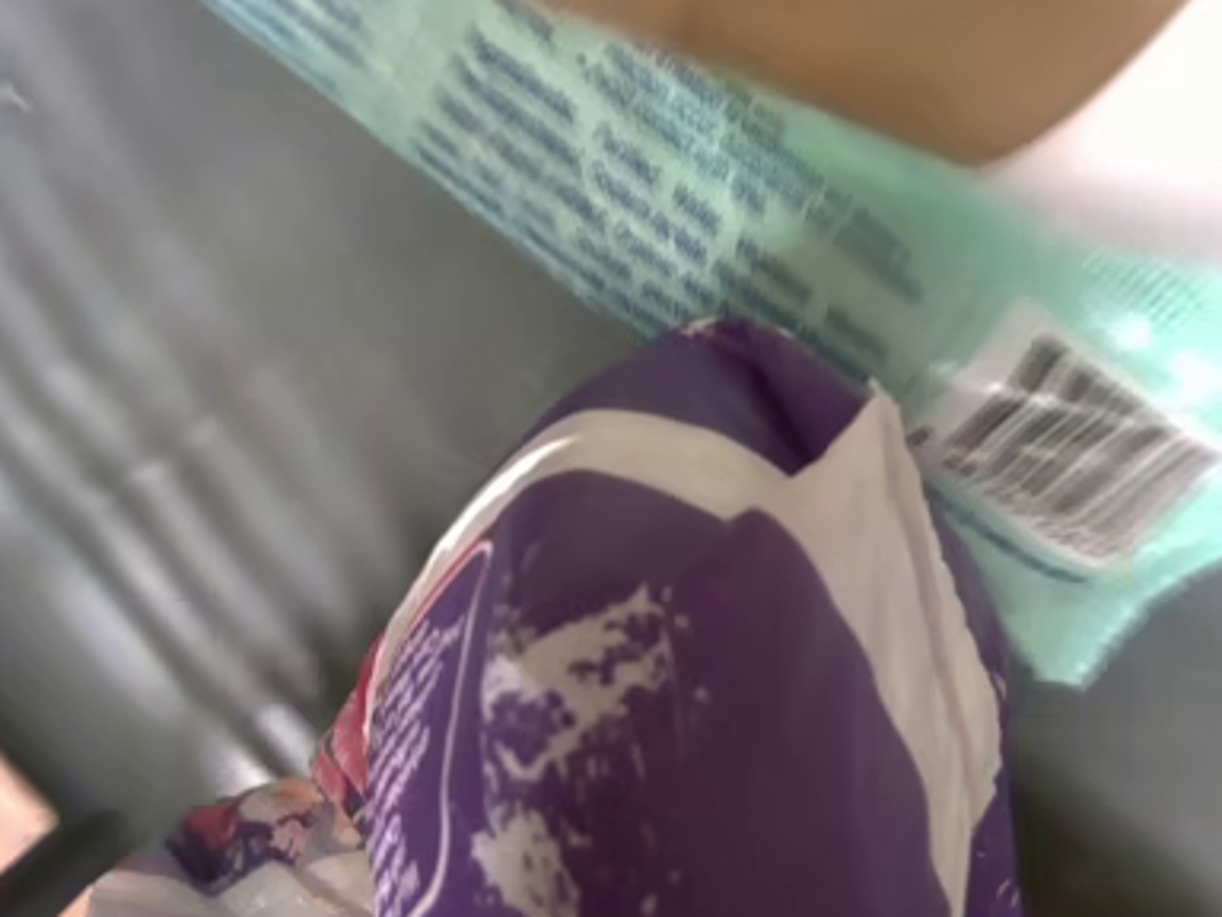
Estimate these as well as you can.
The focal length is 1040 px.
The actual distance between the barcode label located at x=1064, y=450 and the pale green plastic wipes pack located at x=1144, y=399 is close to 0.01 meters.
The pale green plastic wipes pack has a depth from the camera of 0.10 meters.
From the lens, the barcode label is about 0.11 meters away.
